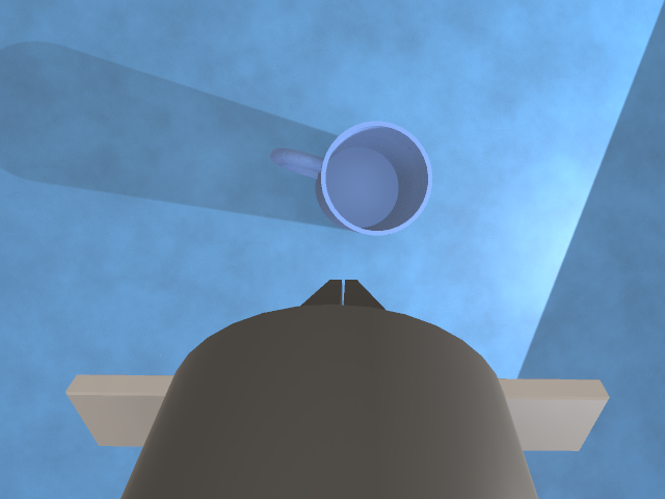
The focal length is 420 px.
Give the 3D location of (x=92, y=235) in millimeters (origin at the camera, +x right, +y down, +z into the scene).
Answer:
(-190, -11, 350)

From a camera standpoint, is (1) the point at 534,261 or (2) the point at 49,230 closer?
(2) the point at 49,230

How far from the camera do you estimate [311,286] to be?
14.45 inches

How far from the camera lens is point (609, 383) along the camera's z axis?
1.301 feet

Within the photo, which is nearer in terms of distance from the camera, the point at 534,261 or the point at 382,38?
the point at 382,38

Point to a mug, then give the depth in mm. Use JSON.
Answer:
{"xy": [367, 177], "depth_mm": 360}

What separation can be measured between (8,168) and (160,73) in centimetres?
13.7

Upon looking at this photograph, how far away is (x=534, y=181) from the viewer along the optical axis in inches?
14.80

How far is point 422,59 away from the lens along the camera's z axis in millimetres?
360

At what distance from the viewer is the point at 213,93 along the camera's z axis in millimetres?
349

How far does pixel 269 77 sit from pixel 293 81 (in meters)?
0.02

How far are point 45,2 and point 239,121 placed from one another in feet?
0.54

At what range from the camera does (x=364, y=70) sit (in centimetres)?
35.7

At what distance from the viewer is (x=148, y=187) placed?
351 mm

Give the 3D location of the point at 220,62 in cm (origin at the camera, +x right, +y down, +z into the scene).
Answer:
(-8.9, -15.0, 34.8)

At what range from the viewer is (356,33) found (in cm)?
35.4

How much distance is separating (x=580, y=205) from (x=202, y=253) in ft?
1.12
